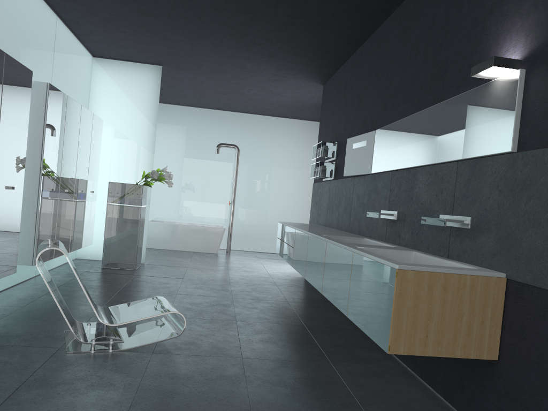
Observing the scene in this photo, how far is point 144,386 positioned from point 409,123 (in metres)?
3.41

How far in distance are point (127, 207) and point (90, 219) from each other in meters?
0.65

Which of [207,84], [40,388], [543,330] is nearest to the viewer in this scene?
[543,330]

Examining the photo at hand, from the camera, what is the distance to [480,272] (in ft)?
9.82

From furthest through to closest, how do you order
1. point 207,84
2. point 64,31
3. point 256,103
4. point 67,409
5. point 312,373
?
1. point 256,103
2. point 207,84
3. point 64,31
4. point 312,373
5. point 67,409

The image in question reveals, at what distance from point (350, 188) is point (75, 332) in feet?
13.4

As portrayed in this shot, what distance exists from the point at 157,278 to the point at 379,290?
5269 millimetres

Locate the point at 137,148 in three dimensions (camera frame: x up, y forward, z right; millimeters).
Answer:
(1271, 8955, -2581)

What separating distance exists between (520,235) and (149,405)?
2589mm

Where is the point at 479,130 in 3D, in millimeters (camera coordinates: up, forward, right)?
(622, 3451, 1493)

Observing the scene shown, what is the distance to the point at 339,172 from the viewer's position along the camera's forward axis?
7.47 m

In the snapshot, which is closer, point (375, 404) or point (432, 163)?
point (375, 404)

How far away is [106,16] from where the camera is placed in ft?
21.9

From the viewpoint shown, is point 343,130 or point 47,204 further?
point 343,130

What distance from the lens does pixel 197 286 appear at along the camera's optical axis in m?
7.37

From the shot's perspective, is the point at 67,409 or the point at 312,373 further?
the point at 312,373

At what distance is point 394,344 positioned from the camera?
116 inches

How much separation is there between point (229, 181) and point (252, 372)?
31.0ft

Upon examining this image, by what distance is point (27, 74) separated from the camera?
5025 millimetres

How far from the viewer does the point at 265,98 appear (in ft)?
35.9

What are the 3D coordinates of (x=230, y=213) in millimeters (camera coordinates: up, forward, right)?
(67, 12293, -1116)

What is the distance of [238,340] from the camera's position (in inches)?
185

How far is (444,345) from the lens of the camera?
2.98 m
